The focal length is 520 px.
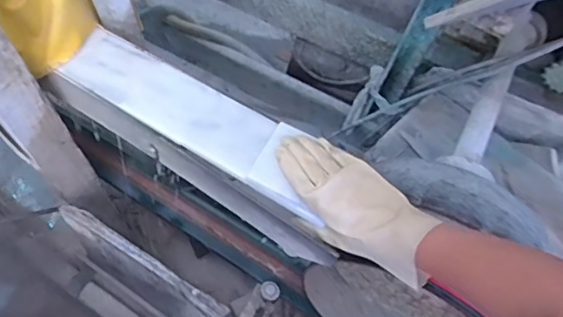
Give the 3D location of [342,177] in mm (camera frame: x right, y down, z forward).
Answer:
(64, 19, 623)

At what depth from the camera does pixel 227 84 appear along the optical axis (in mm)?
1658

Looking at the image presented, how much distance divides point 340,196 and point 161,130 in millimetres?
237

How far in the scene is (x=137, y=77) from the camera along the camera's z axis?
0.70 metres

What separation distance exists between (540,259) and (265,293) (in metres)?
0.50

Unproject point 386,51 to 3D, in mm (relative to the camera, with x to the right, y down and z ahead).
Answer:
(239, -258, 1301)

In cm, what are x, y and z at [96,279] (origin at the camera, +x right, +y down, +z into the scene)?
(-41.8, 27.3, 114.4)

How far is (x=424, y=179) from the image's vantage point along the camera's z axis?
2.483ft

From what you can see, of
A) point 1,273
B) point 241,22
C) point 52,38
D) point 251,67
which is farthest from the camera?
point 241,22

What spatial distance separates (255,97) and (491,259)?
1237 mm

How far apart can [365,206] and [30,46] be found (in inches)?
19.57

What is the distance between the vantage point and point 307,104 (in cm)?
159.2

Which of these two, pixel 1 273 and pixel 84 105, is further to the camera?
pixel 1 273

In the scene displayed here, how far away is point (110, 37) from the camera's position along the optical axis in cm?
73.6

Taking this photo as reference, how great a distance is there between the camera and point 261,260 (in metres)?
0.91

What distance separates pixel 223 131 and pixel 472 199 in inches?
12.72

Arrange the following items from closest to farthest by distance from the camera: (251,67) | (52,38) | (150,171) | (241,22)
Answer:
(52,38)
(150,171)
(251,67)
(241,22)

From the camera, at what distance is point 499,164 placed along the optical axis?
1151 mm

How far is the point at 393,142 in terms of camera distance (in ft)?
3.62

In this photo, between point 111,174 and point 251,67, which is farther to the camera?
point 251,67

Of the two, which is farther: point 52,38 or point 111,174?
point 111,174

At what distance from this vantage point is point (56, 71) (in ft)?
2.25

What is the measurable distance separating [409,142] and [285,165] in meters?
0.53
